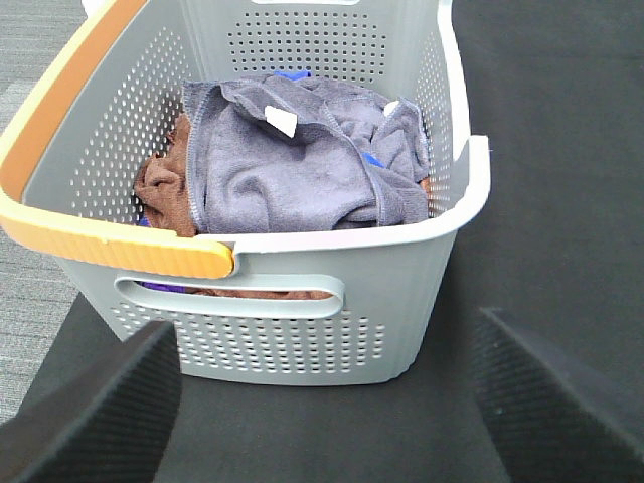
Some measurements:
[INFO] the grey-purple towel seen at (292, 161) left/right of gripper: left
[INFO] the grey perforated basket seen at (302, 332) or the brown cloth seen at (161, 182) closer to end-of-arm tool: the grey perforated basket
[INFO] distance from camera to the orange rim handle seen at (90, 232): 23 centimetres
